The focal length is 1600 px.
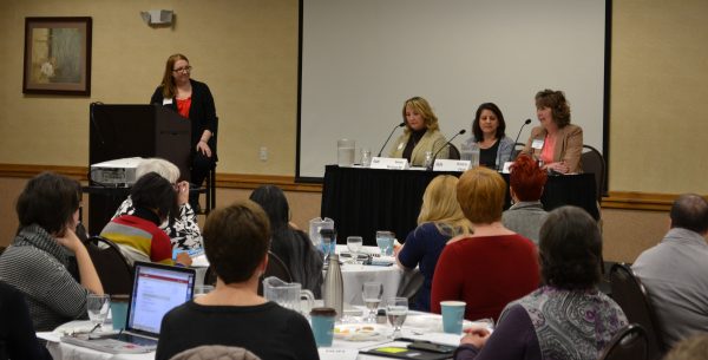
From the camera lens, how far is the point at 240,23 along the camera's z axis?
1651 centimetres

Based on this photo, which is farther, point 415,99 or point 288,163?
point 288,163

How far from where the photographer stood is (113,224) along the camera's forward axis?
761 centimetres

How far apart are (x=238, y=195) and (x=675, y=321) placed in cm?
1033

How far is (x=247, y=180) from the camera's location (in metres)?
16.4

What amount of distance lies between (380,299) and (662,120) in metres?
9.03

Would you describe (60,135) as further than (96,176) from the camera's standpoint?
Yes

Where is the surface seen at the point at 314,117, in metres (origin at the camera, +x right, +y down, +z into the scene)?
(-0.40, -0.63, 16.14)

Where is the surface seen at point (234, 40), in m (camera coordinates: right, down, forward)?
(-1.24, -1.44, 16.54)

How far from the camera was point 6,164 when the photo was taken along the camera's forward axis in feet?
58.7

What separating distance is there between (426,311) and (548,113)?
5.65 metres

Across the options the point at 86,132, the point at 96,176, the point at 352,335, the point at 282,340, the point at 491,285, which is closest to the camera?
the point at 282,340

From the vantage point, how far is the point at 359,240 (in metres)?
9.03

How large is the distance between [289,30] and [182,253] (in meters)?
8.27

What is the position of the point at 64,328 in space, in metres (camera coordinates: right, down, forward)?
(-1.03, 0.53, 5.66)

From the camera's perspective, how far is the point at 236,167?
16.6 m

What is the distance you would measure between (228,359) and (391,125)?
44.5 feet

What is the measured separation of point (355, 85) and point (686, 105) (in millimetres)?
3357

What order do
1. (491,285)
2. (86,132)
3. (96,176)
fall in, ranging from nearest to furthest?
(491,285) → (96,176) → (86,132)

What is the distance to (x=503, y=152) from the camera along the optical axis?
42.3ft

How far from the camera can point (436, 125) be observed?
1321cm

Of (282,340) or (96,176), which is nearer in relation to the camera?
(282,340)

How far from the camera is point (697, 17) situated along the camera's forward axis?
46.7 ft
